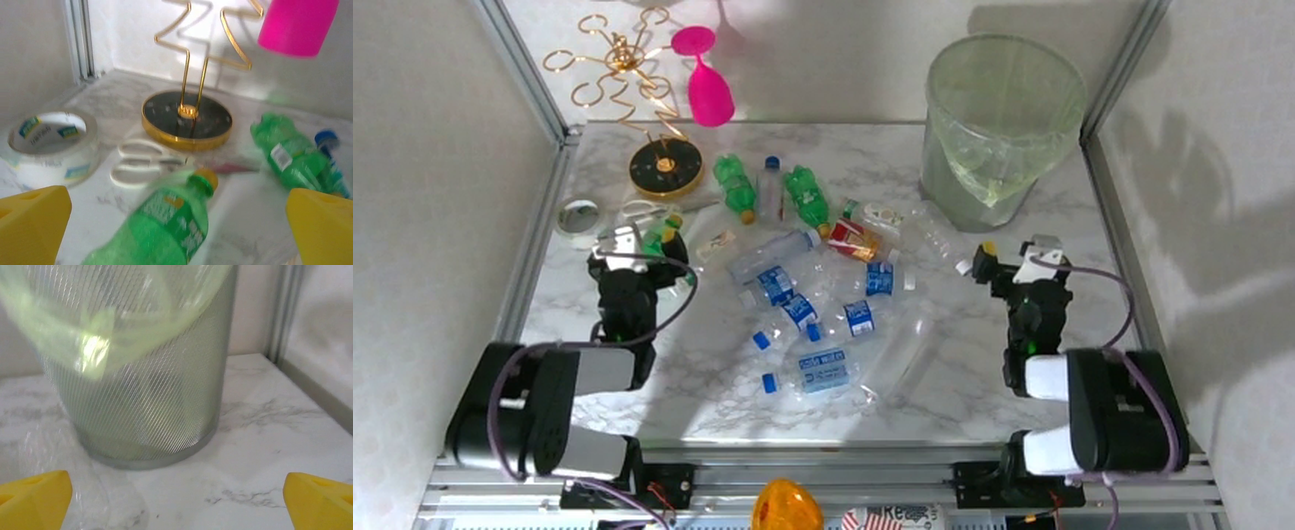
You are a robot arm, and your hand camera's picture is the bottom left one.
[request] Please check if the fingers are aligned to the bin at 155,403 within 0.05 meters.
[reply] yes
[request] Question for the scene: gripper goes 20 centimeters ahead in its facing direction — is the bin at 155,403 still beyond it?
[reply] no
